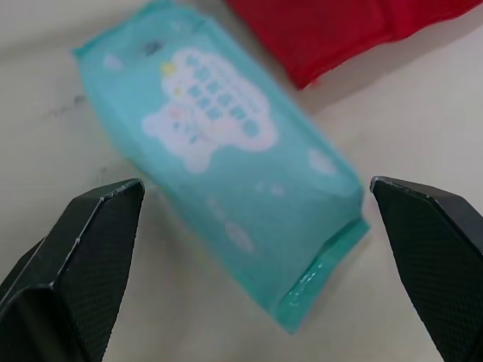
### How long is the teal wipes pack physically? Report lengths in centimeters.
10.3 centimetres

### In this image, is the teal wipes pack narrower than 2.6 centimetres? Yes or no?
no

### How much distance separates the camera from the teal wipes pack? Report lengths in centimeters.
10.0 centimetres

